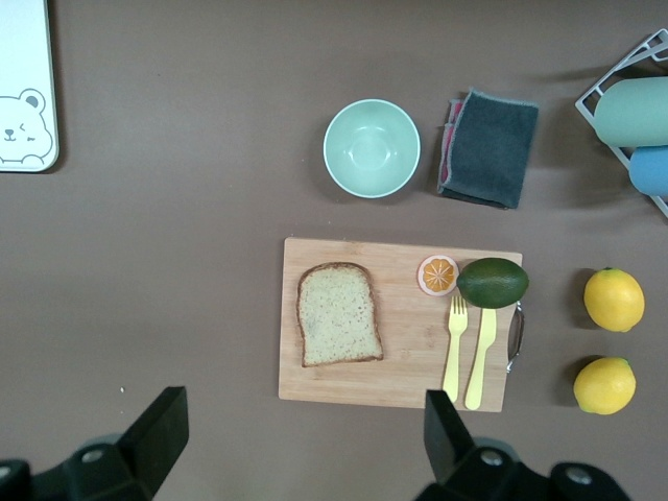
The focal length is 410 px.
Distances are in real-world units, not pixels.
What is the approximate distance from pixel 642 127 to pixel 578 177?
11.5 cm

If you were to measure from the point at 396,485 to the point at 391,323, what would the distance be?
264mm

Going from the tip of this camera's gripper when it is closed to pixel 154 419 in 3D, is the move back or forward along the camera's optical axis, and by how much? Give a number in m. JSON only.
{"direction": "back", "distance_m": 0.039}

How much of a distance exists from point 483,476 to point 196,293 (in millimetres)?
544

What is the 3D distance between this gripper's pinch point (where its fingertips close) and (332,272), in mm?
402

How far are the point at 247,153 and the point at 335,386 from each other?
35.6 cm

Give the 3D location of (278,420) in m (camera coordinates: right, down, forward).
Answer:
(-0.088, 0.254, 0.609)

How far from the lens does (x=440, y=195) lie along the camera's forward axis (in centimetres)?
56.0

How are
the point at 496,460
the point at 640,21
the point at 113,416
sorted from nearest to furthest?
1. the point at 496,460
2. the point at 640,21
3. the point at 113,416

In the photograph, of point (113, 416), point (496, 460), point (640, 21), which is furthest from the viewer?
point (113, 416)

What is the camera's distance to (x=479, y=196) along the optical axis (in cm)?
53.3

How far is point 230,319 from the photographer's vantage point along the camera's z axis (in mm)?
590

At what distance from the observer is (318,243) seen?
1.840 feet

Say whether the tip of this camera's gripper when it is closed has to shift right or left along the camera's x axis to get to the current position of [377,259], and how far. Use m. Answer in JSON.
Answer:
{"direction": "right", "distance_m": 0.067}

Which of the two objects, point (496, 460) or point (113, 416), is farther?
point (113, 416)

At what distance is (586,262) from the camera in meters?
0.567

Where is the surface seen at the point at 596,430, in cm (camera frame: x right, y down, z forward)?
(38.9, 26.7, 59.8)

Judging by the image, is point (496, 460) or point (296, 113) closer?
point (496, 460)

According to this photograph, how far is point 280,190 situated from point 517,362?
1.389 feet

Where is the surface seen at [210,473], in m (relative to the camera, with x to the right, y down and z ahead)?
(-0.196, 0.344, 0.623)

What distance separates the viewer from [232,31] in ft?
1.769

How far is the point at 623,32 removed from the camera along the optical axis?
528mm

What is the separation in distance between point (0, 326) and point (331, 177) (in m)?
0.540

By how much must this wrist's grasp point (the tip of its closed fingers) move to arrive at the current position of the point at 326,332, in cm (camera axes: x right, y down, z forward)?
(-0.4, 5.5, 41.4)

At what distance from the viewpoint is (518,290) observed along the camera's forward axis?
1.634ft

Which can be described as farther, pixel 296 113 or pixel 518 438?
pixel 518 438

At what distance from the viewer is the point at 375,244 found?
55.9 cm
